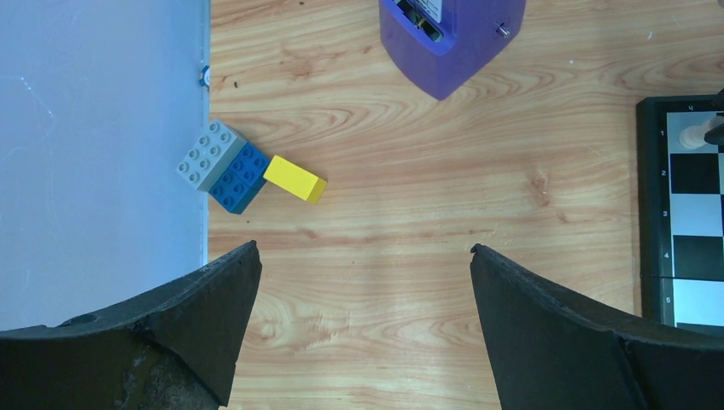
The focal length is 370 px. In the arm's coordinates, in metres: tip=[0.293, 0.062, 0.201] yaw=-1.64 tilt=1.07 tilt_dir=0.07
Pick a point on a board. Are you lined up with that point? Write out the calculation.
Board: pixel (680, 171)
Where the gripper would land if lowered straight down: (416, 261)
Gap right in the picture ~ 0.206 m
Gap up in the picture ~ 0.068 m
Picture right, in the arm's axes = (cos(yaw), sin(yaw)) = (cos(-1.64), sin(-1.64)) = (-0.069, -0.998)
Picture up, in the arm's axes = (-sin(yaw), cos(yaw)) = (0.998, -0.069)
Move = gap right * picture right + gap up * picture up = 0.206 * (-0.069, -0.998) + 0.068 * (0.998, -0.069) = (0.054, -0.210) m
Goal = tip + move = (0.293, 0.062) + (0.054, -0.210) = (0.347, -0.148) m
Length of the move = sqrt(0.054**2 + (-0.210)**2) = 0.217 m
Lined up (within 0.02 m)? 0.217 >= 0.02, so no
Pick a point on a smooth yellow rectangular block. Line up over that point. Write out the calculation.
Smooth yellow rectangular block: pixel (294, 179)
Where the gripper would land if lowered straight down: (416, 261)
Gap right in the picture ~ -0.106 m
Gap up in the picture ~ 0.073 m
Picture right, in the arm's axes = (cos(yaw), sin(yaw)) = (cos(-1.64), sin(-1.64)) = (-0.069, -0.998)
Picture up, in the arm's axes = (-sin(yaw), cos(yaw)) = (0.998, -0.069)
Move = gap right * picture right + gap up * picture up = -0.106 * (-0.069, -0.998) + 0.073 * (0.998, -0.069) = (0.080, 0.101) m
Goal = tip + move = (0.293, 0.062) + (0.080, 0.101) = (0.373, 0.163) m
Length of the move = sqrt(0.080**2 + 0.101**2) = 0.129 m
Lined up already (within 0.02 m)? 0.129 >= 0.02, so no
